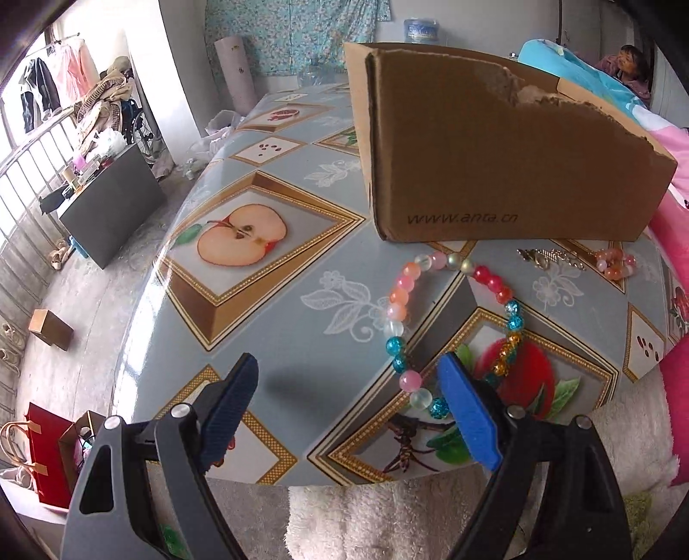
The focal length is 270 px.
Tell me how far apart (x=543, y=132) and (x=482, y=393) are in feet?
0.42

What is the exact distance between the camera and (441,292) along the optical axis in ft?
0.45

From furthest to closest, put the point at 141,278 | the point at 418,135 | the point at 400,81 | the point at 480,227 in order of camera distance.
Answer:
the point at 141,278
the point at 480,227
the point at 418,135
the point at 400,81

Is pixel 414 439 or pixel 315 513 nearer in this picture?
pixel 414 439

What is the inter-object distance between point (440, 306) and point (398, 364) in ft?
0.13

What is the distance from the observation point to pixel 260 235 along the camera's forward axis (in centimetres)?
17.1

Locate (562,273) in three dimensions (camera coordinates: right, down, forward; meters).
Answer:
(0.146, -0.012, 0.134)

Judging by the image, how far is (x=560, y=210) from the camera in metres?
0.13

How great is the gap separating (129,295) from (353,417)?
1080 mm

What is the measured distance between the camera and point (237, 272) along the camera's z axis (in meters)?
0.15

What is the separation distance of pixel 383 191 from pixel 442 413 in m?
0.11

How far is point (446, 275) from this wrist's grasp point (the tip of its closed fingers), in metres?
0.07

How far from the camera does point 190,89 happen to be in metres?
1.05

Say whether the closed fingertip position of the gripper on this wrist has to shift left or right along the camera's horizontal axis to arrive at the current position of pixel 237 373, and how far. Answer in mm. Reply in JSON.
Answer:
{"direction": "left", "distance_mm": 41}

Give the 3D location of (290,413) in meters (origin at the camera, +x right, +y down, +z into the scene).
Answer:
(-0.024, 0.054, 0.107)

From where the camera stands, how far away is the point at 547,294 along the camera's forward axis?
127 mm

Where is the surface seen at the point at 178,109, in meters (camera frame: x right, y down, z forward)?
(-0.994, -1.089, 1.073)

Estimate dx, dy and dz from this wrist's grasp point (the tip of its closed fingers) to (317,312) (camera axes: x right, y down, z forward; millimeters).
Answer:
(-14, -23, 5)

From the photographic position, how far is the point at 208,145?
4.011 ft

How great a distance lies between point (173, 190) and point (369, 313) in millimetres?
1547

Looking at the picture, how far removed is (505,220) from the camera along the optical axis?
0.14 m

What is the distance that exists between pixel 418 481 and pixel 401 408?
72 mm

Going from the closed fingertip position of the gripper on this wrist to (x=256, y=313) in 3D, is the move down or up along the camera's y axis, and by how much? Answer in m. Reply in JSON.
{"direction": "up", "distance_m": 0.023}

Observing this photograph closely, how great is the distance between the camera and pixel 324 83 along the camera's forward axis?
137.3 centimetres

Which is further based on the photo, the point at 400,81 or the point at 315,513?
the point at 315,513

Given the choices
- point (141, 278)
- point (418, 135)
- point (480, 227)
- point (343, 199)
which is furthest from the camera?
point (141, 278)
